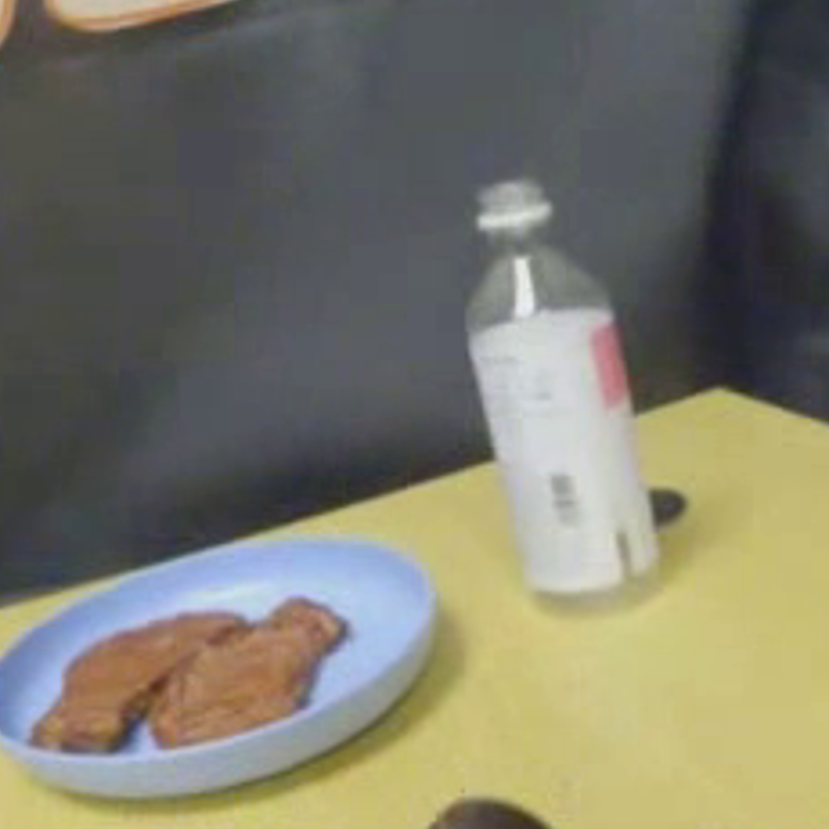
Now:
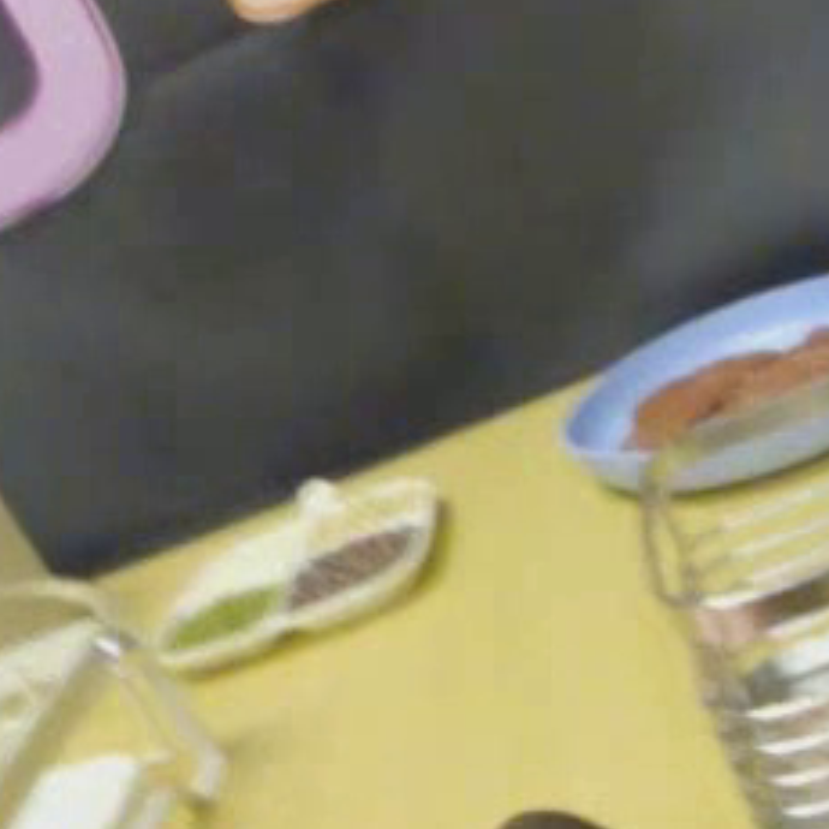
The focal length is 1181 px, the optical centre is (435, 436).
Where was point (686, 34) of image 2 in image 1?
[218, 208]
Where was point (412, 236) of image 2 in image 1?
out of view
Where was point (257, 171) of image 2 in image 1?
out of view
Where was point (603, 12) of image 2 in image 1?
[149, 171]
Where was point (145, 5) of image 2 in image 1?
out of view
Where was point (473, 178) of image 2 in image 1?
out of view
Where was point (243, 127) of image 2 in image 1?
out of view
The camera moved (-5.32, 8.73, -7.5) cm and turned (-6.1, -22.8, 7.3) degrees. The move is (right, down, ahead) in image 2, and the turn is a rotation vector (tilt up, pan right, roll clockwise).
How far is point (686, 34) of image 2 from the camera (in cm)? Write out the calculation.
Same point in image 1: (218, 208)
Lens distortion: too large to triangulate
Estimated depth: about 81.1 cm
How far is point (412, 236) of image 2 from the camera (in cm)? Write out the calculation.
Same point in image 1: out of view, so can't triangulate
Estimated depth: about 88.3 cm
